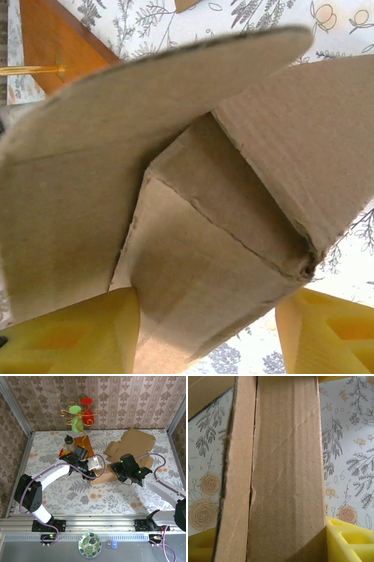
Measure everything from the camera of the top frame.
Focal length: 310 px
Operator: Relative to the gripper, where exactly is the box seen at (210,265): left/right, above/below, ahead/behind? [cm] Number only. Use signs: + is right and down and forward.
Robot: [0.0, -2.6, -1.4]
